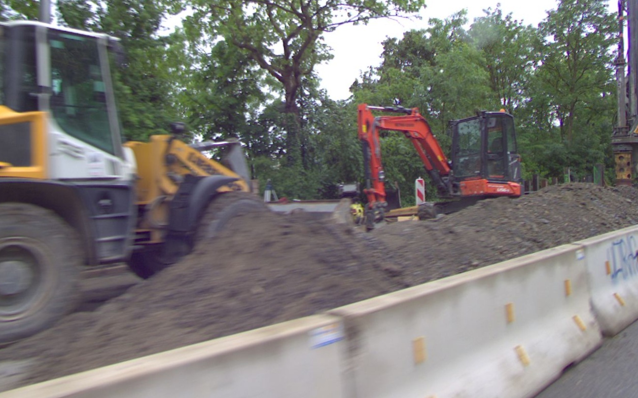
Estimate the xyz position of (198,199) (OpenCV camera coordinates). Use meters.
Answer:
(-1.38, 0.01, 5.62)

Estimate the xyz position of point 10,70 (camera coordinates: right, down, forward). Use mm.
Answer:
(-3746, -1495, 5685)

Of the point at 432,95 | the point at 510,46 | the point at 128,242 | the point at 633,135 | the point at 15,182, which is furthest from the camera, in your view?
the point at 510,46

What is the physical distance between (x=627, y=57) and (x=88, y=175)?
3348 centimetres

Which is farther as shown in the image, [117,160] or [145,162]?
[145,162]

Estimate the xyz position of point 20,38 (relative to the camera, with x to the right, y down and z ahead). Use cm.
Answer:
(-303, -157, 474)

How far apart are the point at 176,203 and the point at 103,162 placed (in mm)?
1083

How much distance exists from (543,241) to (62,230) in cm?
516

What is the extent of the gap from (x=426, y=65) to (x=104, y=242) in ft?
81.8

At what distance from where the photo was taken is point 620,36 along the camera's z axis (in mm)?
34277

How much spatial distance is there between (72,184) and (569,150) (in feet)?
115

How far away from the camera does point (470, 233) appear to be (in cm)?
542

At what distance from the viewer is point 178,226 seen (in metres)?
5.86

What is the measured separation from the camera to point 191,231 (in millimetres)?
5785

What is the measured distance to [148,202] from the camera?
6.13 metres

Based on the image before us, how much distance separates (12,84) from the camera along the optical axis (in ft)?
18.3

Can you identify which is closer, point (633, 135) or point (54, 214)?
point (54, 214)

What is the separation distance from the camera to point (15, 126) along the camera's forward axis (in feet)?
15.6

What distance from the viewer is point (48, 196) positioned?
195 inches

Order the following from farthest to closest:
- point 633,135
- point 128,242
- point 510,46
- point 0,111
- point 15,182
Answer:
point 510,46 > point 633,135 > point 128,242 > point 0,111 > point 15,182

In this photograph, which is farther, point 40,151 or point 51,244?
point 40,151

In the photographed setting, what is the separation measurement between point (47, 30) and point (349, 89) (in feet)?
80.8

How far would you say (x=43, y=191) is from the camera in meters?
4.86
